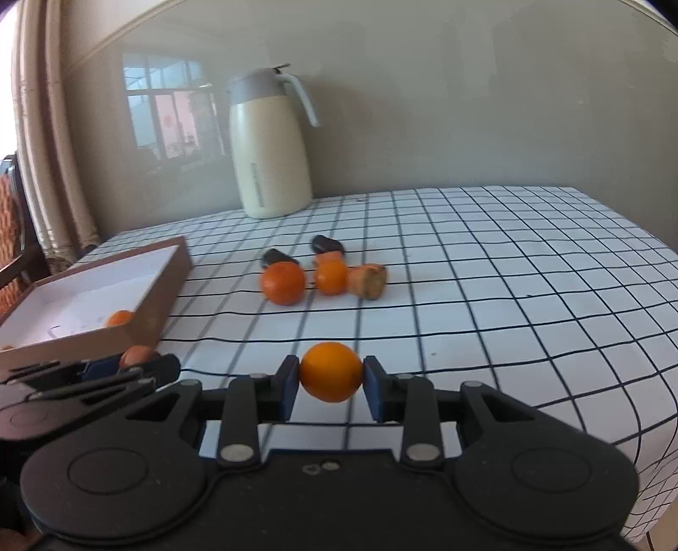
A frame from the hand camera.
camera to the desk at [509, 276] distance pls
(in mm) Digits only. 280
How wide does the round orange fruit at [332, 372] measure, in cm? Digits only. 2.8
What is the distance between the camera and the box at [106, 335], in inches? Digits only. 8.5
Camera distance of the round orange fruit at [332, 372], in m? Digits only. 0.131
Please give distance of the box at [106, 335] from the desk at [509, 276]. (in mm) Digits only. 375
